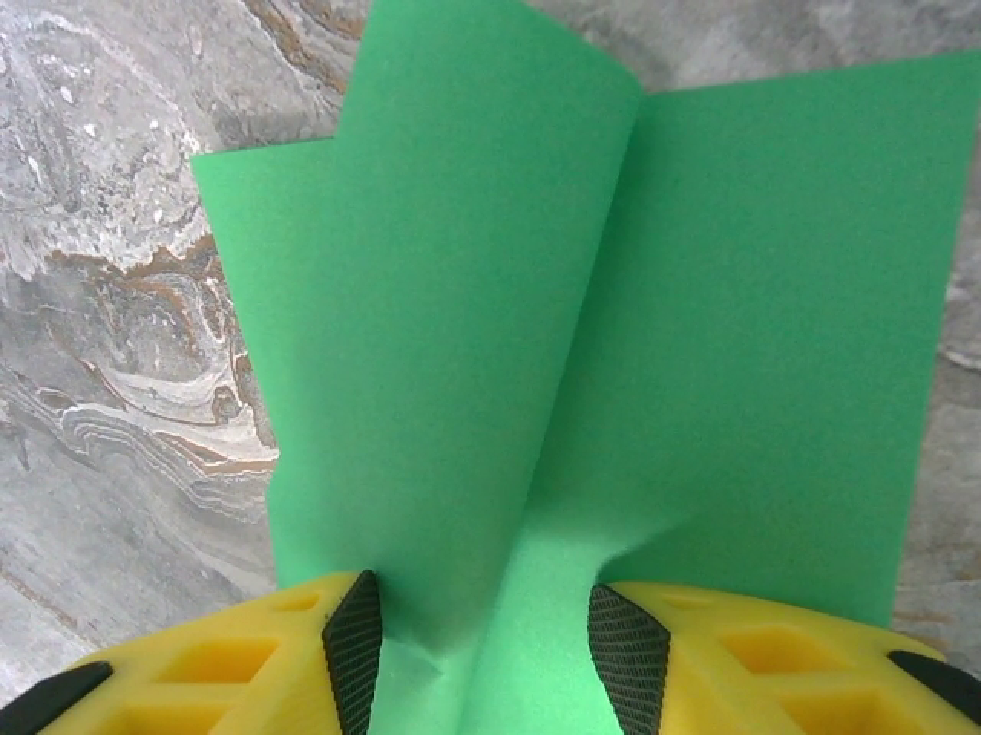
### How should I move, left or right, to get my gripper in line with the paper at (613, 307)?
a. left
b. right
b

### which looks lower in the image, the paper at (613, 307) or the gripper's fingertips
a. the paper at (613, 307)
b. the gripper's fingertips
b

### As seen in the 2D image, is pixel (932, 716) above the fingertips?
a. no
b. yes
a

